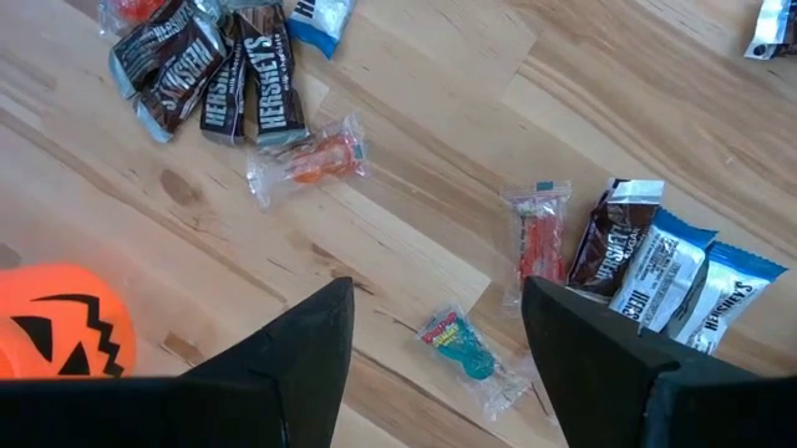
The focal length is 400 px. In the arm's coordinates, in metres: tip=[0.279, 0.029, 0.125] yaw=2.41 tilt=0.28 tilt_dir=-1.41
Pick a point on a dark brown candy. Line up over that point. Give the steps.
Dark brown candy: at (167, 100)
Where the gripper would land: (474, 213)
Offset right in the picture ≈ -0.184 m
Offset up in the picture ≈ 0.066 m
Picture right, in the arm's axes = (cos(yaw), sin(yaw)) = (cos(2.41), sin(2.41)) = (-0.744, 0.668)
Picture up, in the arm's axes = (-sin(yaw), cos(yaw)) = (-0.668, -0.744)
Move = offset right * picture right + offset up * picture up = -0.184 * (-0.744, 0.668) + 0.066 * (-0.668, -0.744) = (0.093, -0.172) m
Goal = tip + move = (0.279, 0.029) + (0.093, -0.172) = (0.372, -0.143) m
Length of the move = sqrt(0.093^2 + (-0.172)^2) = 0.196 m
Lined up already (within 0.02 m)? 0.196 >= 0.02, so no
